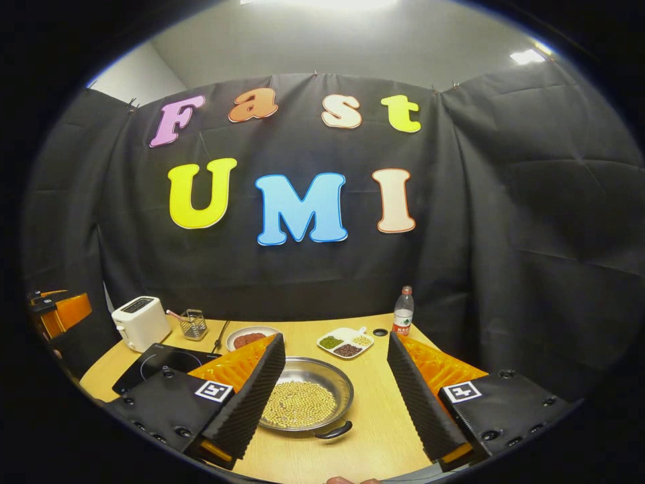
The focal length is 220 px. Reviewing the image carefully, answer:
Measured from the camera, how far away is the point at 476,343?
0.65m

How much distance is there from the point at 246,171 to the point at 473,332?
1.23 m

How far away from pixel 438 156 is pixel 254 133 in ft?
2.77

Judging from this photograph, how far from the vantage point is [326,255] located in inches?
33.35

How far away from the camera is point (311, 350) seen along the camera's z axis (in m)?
0.61

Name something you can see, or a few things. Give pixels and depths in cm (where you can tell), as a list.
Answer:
- table [371, 430]
- cooktop [157, 363]
- pot [306, 403]: 35.8 cm

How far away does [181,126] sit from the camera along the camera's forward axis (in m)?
0.71

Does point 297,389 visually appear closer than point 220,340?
Yes

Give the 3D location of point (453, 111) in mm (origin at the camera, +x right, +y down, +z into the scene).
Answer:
(668, -794, 785)

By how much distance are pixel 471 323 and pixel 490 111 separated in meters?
1.11

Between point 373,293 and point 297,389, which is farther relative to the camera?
point 373,293

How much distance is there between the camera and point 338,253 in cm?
85.2

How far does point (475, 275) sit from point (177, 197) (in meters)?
1.32

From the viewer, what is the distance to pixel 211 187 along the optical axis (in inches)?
30.20

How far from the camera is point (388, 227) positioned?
866 mm

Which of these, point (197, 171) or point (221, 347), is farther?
point (197, 171)

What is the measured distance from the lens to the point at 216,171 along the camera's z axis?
0.76 m

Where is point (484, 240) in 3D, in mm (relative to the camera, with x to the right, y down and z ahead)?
(666, -13, 713)
